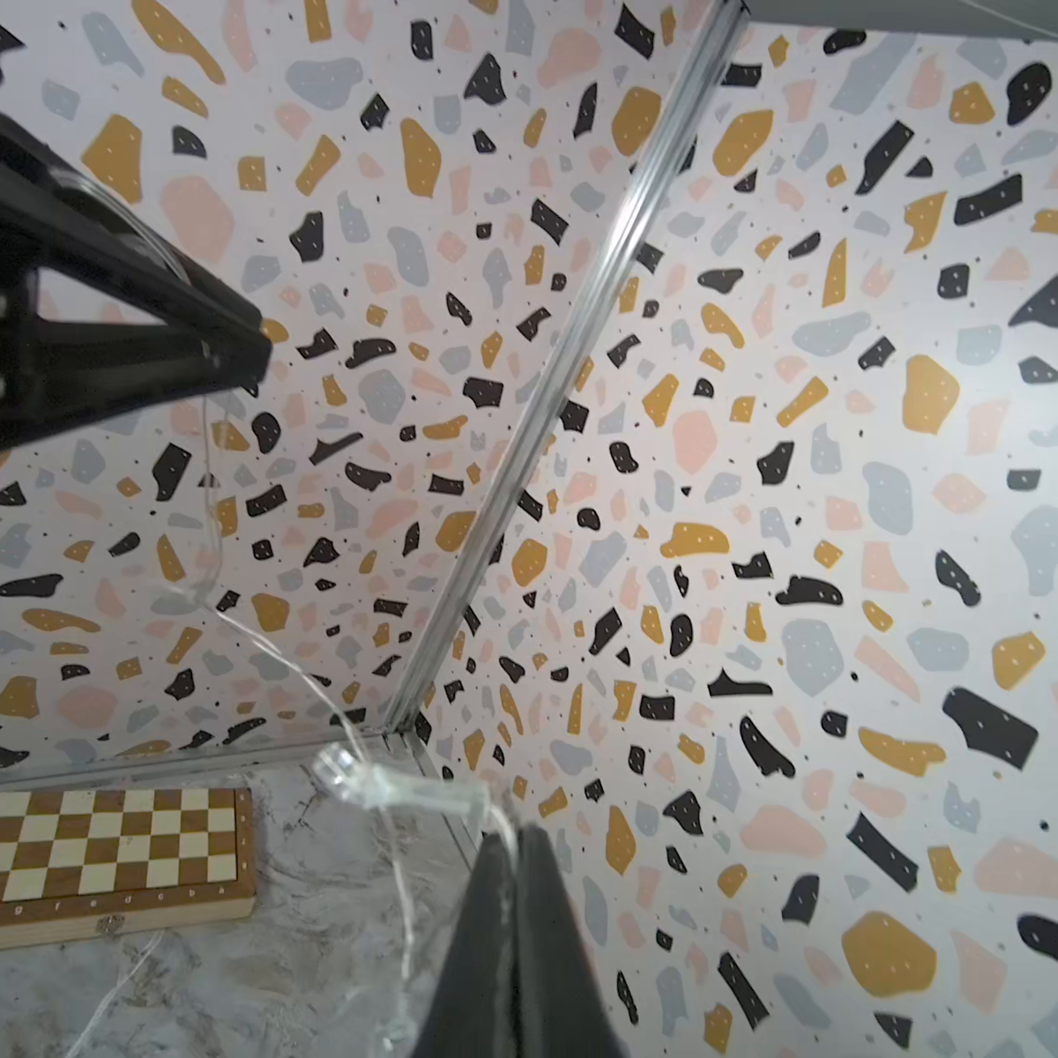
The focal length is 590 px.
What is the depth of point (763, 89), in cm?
61.0
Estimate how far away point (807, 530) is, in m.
0.540
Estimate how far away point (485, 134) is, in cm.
58.8
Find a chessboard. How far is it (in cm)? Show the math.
Pixel: (66, 865)
Endpoints: (74, 790), (93, 934)
Apparent span = √((93 − 74)² + (934 − 790)²) = 145 px
True span ≈ 12.7 cm
Distance from the camera = focal length × true span / apparent span = 590 × 12.7 / 145 = 51.7 cm
